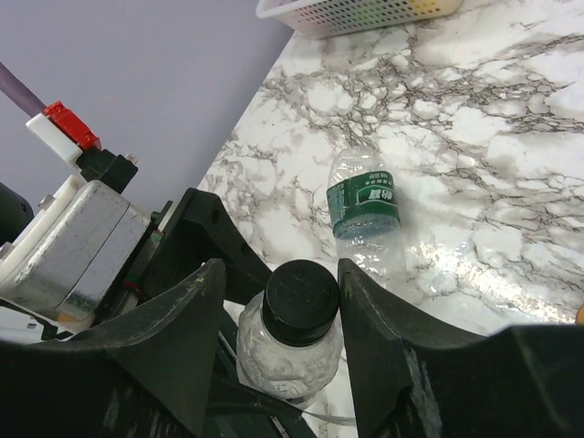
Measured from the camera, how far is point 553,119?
32.6 cm

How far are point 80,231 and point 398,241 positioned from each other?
1.053ft

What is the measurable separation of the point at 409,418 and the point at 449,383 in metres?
0.021

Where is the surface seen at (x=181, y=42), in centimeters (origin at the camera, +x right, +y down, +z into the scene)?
(-20.0, -31.5, 62.7)

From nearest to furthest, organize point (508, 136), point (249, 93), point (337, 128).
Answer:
1. point (508, 136)
2. point (337, 128)
3. point (249, 93)

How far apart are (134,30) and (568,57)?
598 millimetres

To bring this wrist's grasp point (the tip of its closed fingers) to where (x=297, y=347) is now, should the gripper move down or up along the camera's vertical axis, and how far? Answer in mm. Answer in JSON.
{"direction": "down", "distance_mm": 36}

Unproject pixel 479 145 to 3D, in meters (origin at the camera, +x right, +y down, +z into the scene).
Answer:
(0.189, -0.077, 0.363)

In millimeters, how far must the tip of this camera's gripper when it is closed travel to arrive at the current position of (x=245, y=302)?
101

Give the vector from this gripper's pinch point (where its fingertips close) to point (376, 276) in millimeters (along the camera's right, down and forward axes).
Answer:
(87, 35, 205)

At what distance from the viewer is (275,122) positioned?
62.3cm

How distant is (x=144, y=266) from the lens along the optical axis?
0.542 ft

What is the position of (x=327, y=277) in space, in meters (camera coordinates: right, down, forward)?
(0.013, 0.023, 0.145)

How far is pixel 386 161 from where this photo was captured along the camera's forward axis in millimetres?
433

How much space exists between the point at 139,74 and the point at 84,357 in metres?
0.664

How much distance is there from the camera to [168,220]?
0.594ft

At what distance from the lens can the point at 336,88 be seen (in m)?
0.548

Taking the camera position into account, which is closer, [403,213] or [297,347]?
[297,347]

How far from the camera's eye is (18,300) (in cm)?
10.3

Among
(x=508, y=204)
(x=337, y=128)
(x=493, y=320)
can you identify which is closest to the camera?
(x=493, y=320)

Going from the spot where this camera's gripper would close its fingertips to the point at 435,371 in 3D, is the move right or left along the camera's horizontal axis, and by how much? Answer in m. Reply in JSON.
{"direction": "right", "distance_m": 0.025}

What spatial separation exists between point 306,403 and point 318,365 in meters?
0.042

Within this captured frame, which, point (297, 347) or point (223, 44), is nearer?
point (297, 347)

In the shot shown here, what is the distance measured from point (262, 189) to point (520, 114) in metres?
0.359

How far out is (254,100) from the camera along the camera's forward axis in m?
0.698

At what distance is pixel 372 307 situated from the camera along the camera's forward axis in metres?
0.092

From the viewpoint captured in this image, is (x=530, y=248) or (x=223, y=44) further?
(x=223, y=44)
